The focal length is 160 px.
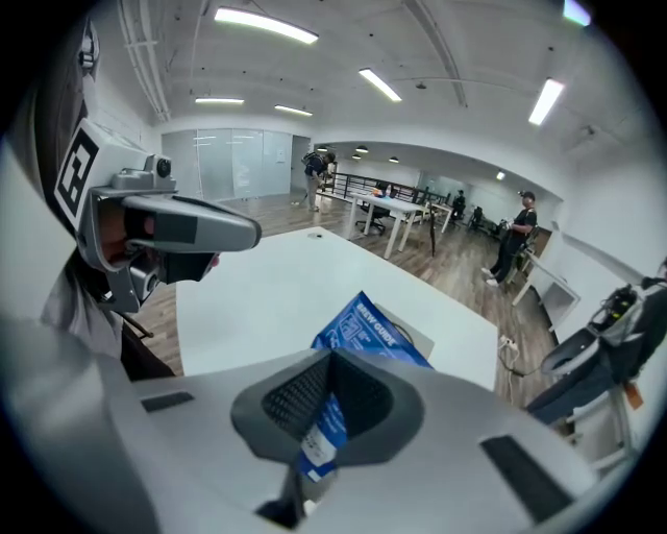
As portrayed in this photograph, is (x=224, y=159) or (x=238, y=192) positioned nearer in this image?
(x=224, y=159)

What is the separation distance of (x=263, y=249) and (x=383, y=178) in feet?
18.297

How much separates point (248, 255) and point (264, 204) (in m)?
4.310

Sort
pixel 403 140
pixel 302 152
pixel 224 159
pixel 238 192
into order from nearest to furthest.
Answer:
pixel 403 140 < pixel 224 159 < pixel 238 192 < pixel 302 152

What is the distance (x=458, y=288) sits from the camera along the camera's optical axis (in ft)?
5.737

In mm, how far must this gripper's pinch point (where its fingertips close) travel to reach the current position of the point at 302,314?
209

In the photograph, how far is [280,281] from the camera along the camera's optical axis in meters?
0.378

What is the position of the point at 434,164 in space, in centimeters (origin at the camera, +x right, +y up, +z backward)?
(297.2, 325.3, -375.6)

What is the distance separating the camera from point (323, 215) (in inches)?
141.52

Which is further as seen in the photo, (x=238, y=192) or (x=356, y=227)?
(x=238, y=192)

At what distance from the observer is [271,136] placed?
13.508 feet

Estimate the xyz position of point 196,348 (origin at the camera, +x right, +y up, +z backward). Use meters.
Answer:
(-0.235, -0.130, -0.199)

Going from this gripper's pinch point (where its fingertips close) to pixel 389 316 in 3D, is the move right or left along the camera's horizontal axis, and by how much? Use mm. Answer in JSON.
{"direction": "right", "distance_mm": 92}

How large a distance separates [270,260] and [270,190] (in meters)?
5.835

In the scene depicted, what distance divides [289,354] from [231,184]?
583.7cm

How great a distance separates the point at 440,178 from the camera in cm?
410.8

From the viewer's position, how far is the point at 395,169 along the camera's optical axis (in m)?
4.394

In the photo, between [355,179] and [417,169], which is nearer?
[417,169]

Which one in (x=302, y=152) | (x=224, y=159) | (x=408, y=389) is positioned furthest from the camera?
(x=302, y=152)

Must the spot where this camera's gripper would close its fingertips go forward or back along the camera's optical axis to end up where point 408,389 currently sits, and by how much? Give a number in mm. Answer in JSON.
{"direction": "back", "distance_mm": 46}

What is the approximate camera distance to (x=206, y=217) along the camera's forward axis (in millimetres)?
84

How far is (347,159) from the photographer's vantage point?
5.012 m

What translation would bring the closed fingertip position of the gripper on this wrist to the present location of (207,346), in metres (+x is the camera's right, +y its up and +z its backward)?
(-0.209, -0.074, -0.102)

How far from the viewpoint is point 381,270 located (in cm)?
47.6

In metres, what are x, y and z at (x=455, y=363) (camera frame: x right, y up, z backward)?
(0.235, -0.178, -0.237)

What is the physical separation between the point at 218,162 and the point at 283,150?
7.448 feet

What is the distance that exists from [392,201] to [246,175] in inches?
191.23
